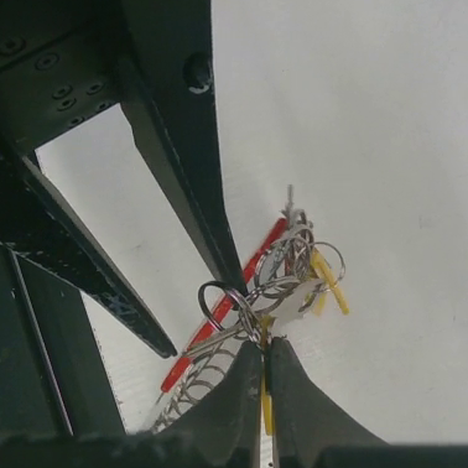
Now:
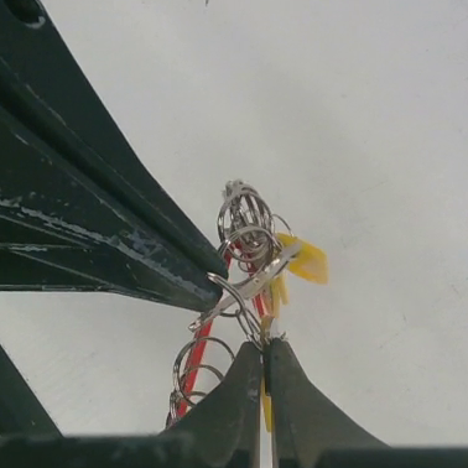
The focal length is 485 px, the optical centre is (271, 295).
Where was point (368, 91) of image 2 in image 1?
out of view
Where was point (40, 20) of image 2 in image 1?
moved
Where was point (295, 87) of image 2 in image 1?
[431, 42]
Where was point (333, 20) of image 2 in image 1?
out of view
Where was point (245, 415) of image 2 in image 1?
on the gripper
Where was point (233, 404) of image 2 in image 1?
on the gripper
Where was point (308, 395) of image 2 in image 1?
on the gripper
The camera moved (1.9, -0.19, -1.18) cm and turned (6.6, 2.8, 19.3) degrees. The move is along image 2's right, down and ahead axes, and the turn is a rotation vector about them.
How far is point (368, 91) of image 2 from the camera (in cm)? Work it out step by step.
Match in image 1: out of view, so can't triangulate
Depth by eye ~ 37.5 cm
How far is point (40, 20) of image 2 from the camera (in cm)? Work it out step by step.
Match in image 1: it moved, so can't triangulate
Depth by eye ~ 8.8 cm
